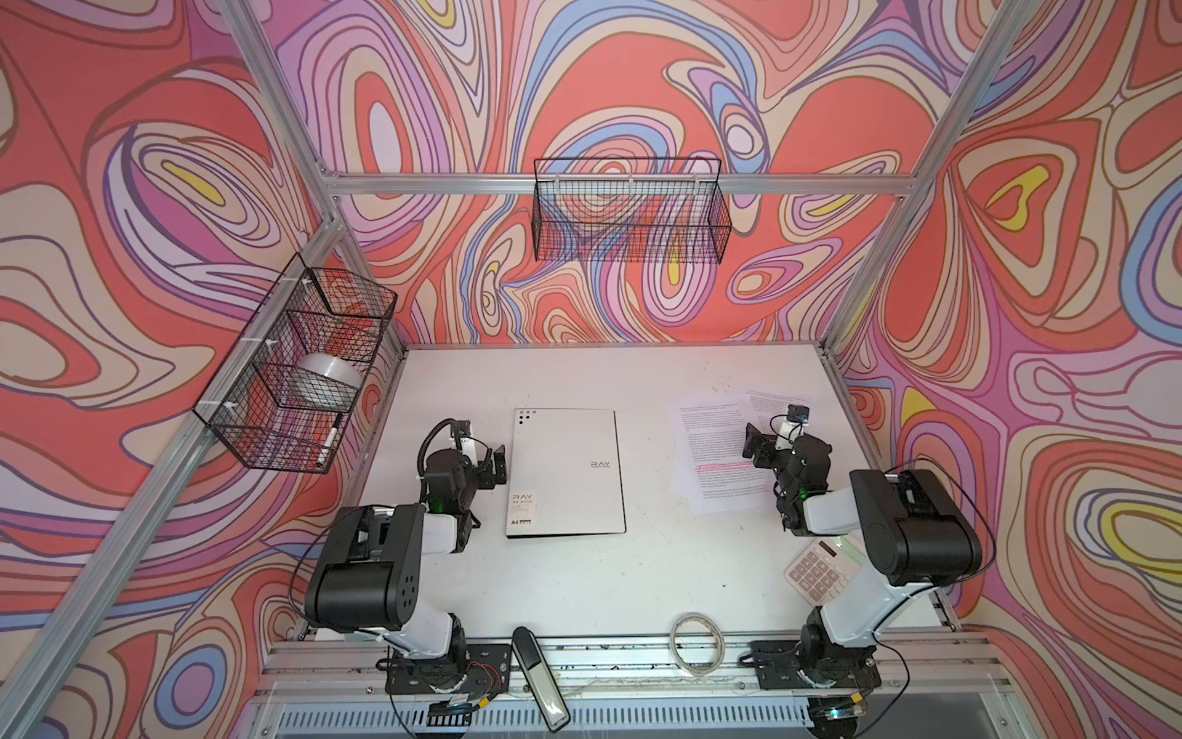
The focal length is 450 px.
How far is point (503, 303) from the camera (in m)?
1.180
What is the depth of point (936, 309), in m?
0.888
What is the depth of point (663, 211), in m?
1.002
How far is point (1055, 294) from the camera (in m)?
0.654
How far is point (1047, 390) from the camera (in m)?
0.666
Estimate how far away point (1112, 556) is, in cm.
58.6
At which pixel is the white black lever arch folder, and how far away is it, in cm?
(564, 470), 99.6 cm
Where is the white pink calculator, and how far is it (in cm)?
(828, 563), 83.9 cm
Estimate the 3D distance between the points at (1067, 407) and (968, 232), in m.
0.357
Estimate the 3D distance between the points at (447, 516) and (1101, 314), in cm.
94.3
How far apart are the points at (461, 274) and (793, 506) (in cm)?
89.2
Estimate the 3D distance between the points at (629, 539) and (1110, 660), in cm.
68.0
